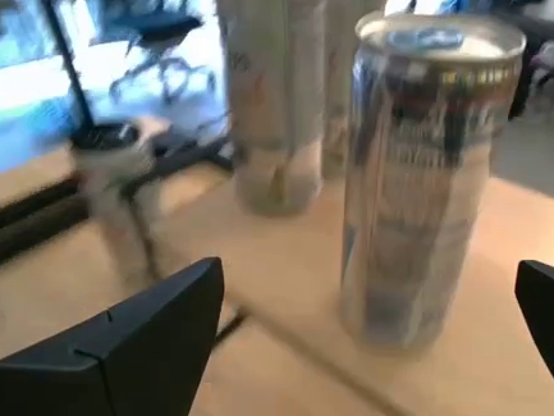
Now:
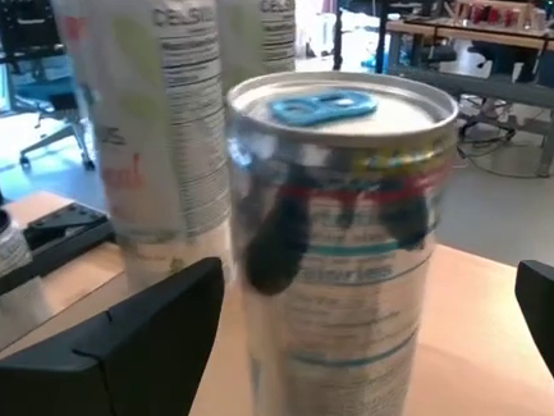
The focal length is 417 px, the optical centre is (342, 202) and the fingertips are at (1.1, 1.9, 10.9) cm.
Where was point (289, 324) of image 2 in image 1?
[382, 197]
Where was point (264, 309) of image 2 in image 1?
[365, 185]
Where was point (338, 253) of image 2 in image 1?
[428, 147]
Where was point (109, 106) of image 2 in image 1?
[240, 36]
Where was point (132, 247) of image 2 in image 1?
[246, 156]
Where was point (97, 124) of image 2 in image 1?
[230, 51]
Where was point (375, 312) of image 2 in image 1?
[448, 195]
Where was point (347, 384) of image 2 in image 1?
[421, 249]
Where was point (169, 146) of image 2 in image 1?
[284, 72]
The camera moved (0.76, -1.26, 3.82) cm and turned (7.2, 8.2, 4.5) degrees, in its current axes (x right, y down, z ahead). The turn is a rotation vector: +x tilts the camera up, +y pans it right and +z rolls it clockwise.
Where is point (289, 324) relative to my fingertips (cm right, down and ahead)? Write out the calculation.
Match in image 1: (382, 197)
Lens distortion: small
With the camera's turn undone = (382, 197) rotated by (-7.2, -8.2, -4.5) degrees = (324, 249)
Shift in y = 249 - 324 = -75 px
Pixels from centre = 249 - 202 = 47 px
Depth = (focal length * move down - pixels from centre * move ahead) / shift = (417 * (-1.26) - 47 * 3.82) / (-75) = (-525.42 - 179.54) / (-75) = -704.96 / (-75) = 9.4 cm
Right of the camera = (x - centre x) * depth / focal length = (289 - 342) * 9.4 / 417 = -1.2 cm
Down from the camera = (y - centre y) * depth / focal length = (324 - 202) * 9.4 / 417 = 2.8 cm
Offset = (right, down, depth) - fingertips = (-1.2, 2.8, 9.4) - (1.1, 1.9, 10.9) = (-2.3, 0.9, -1.5) cm
Would the fingertips close on that exact spot? maybe
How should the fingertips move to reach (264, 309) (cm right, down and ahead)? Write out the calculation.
Match in image 1: (365, 185)
Lens distortion: small
With the camera's turn undone = (365, 185) rotated by (-7.2, -8.2, -4.5) degrees = (306, 238)
Shift in y = 238 - 309 = -71 px
Pixels from centre = 238 - 202 = 36 px
Depth = (focal length * move down - pixels from centre * move ahead) / shift = (417 * (-1.26) - 36 * 3.82) / (-71) = (-525.42 - 137.52) / (-71) = -662.94 / (-71) = 9.3 cm
Right of the camera = (x - centre x) * depth / focal length = (264 - 342) * 9.3 / 417 = -1.7 cm
Down from the camera = (y - centre y) * depth / focal length = (309 - 202) * 9.3 / 417 = 2.4 cm
Offset = (right, down, depth) - fingertips = (-1.7, 2.4, 9.3) - (1.1, 1.9, 10.9) = (-2.8, 0.5, -1.6) cm
Would the fingertips close on that exact spot? maybe
